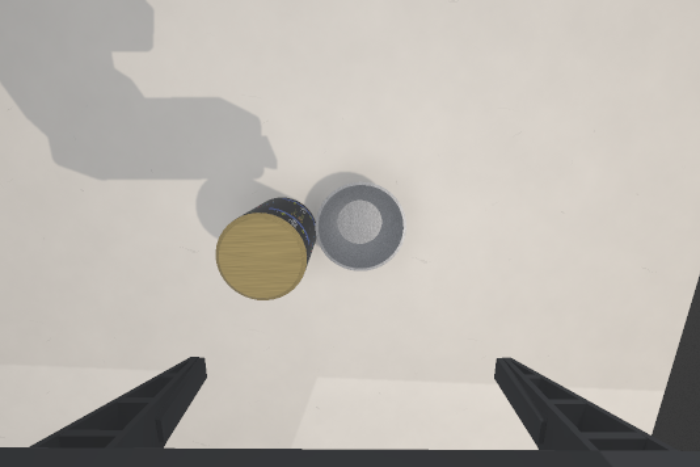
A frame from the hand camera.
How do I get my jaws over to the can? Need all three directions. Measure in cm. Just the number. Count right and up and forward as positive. [-6.6, +0.1, +14.9]
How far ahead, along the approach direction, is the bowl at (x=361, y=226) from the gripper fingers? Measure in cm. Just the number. 25.6
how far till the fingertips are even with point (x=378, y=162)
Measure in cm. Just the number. 26.1
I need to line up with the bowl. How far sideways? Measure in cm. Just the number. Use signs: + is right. +1.3
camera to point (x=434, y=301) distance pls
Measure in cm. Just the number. 40.0
